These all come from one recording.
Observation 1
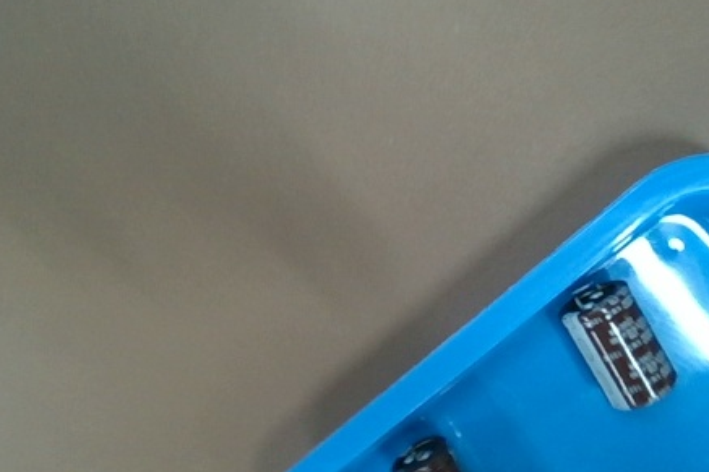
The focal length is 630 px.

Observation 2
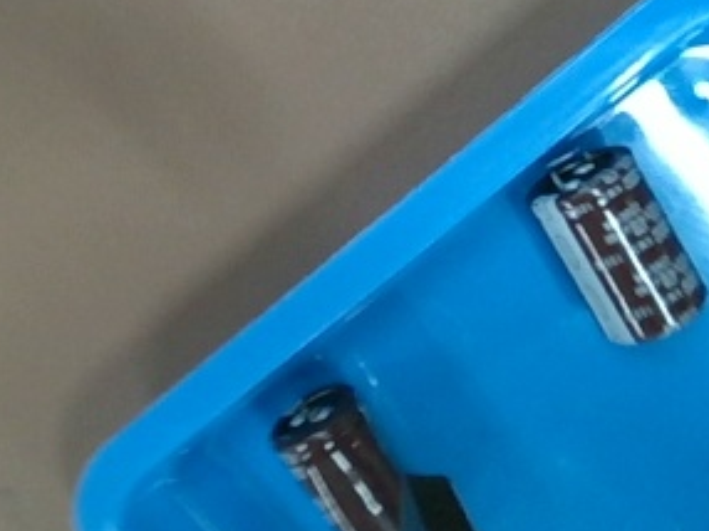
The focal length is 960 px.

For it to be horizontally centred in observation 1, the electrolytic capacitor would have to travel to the left.
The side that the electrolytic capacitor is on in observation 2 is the right.
